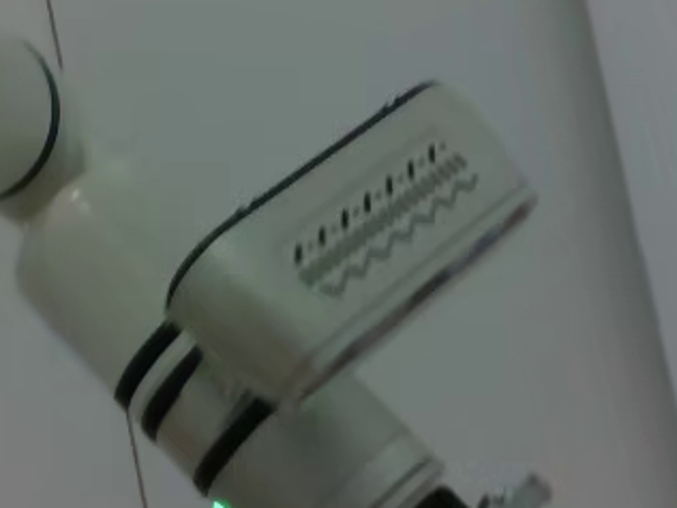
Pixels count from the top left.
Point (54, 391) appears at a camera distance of 0.757 m.
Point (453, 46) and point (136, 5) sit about 0.202 m from each other.
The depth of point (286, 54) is 0.807 m.
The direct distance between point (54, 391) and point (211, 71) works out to 0.216 m.
